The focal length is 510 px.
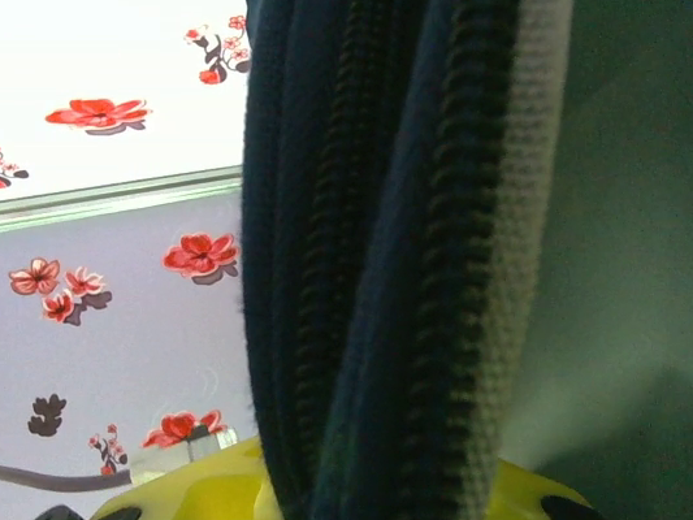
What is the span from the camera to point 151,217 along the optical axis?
79.7cm

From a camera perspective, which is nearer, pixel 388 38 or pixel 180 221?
pixel 388 38

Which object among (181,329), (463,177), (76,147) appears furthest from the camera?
(181,329)

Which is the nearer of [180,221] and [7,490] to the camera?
[7,490]

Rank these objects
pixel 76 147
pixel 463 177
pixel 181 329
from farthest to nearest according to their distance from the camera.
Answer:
1. pixel 181 329
2. pixel 76 147
3. pixel 463 177

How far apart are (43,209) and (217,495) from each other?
0.802 m

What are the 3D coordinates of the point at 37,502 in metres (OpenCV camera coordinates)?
(-0.407, 0.319, 0.653)

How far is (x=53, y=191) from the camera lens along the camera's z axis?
28.89 inches

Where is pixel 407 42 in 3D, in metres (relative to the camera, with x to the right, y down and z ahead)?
(0.008, -0.029, 0.067)

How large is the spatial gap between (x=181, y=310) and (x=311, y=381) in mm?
753

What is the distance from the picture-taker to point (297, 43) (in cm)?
7.0

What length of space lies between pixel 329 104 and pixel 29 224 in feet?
2.716

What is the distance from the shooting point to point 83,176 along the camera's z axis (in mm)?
717

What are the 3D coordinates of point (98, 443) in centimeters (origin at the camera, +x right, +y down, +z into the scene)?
(-34.8, 25.8, 69.9)

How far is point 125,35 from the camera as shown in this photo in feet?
1.570

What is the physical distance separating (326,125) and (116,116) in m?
0.621

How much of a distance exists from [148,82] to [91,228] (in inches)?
12.26

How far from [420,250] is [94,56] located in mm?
553

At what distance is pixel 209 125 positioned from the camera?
2.224ft

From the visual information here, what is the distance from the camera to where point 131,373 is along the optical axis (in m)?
0.733

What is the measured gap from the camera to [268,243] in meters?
0.072

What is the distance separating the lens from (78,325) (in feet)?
2.397

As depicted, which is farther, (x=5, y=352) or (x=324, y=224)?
(x=5, y=352)
